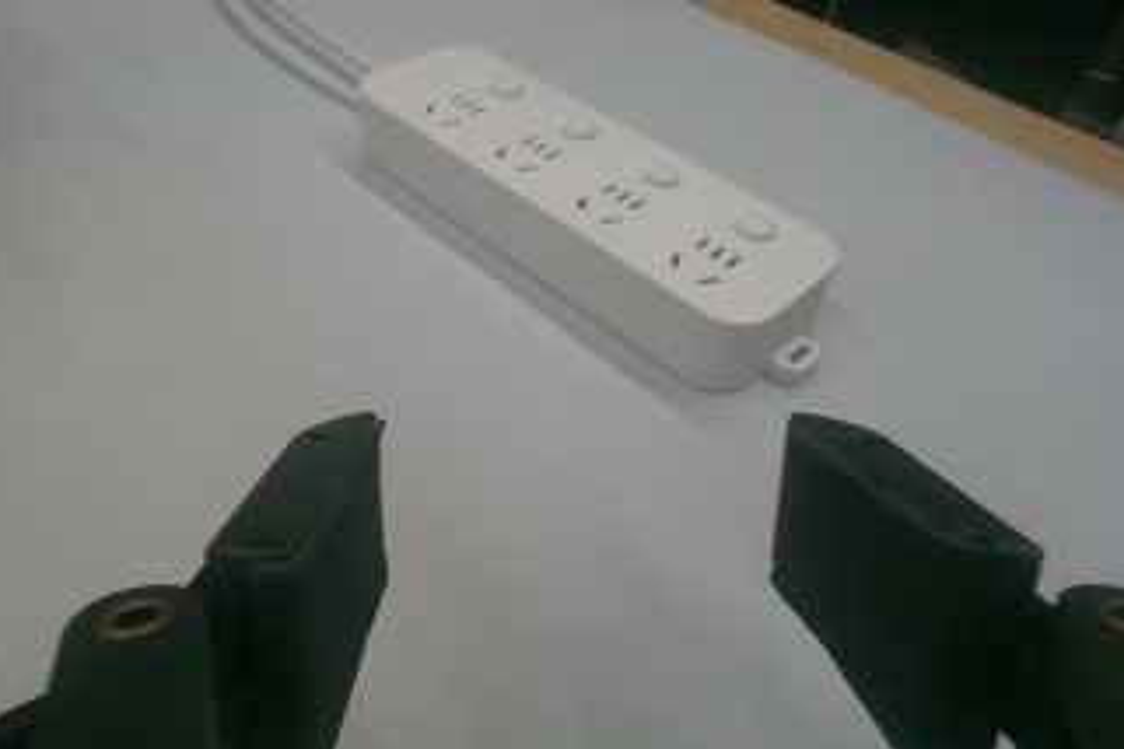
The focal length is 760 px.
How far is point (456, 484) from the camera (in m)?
0.224
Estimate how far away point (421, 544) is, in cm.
21.1
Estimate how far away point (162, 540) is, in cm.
20.7
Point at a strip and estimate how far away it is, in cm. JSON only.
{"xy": [597, 197], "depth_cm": 26.7}
